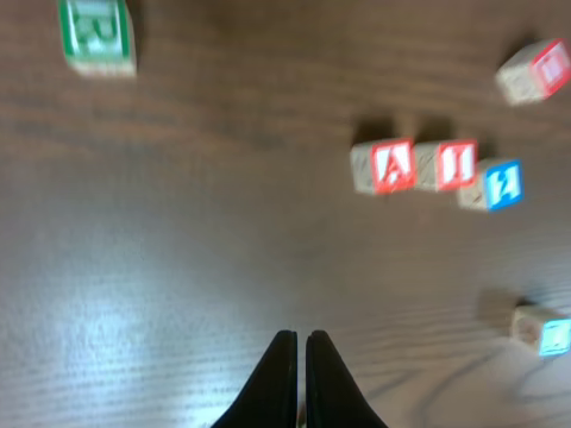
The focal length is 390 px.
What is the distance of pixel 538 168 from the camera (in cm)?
30.7

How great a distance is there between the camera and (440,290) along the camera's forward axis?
0.984ft

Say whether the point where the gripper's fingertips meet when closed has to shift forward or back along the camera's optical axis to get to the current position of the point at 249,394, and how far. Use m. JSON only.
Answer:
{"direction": "back", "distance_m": 0.032}

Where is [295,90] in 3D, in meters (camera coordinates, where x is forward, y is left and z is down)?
(0.249, -0.007, -0.079)

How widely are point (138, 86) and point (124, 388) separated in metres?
0.19

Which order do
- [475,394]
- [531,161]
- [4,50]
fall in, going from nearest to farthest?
[4,50] < [531,161] < [475,394]

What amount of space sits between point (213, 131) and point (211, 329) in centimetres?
12.9

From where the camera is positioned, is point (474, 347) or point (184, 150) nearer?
point (184, 150)

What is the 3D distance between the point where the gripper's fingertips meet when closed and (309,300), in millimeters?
180

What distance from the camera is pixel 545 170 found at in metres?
0.31

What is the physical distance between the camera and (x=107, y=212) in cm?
23.1

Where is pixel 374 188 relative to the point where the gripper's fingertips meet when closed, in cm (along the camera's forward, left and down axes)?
(14.4, -5.3, -5.0)

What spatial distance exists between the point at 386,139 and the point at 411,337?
0.15 m

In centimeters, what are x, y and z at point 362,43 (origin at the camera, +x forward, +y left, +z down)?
(25.5, -5.1, -11.4)

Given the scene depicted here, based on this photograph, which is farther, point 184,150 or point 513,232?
point 513,232

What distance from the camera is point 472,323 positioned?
31.3 centimetres

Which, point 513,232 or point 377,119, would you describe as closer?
point 377,119

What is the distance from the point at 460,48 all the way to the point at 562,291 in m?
0.23

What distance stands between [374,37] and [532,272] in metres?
0.24

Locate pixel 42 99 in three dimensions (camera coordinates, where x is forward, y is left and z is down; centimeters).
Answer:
(21.5, 13.3, -6.3)

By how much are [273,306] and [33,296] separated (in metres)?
0.14

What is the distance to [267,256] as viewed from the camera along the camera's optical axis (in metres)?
0.26

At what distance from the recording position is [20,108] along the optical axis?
0.21 m

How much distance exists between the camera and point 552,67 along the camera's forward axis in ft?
0.85

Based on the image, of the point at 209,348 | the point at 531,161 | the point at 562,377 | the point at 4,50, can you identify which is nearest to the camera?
the point at 4,50

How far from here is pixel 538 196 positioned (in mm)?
311

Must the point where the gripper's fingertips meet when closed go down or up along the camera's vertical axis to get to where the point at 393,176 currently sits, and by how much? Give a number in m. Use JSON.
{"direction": "up", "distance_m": 0.057}
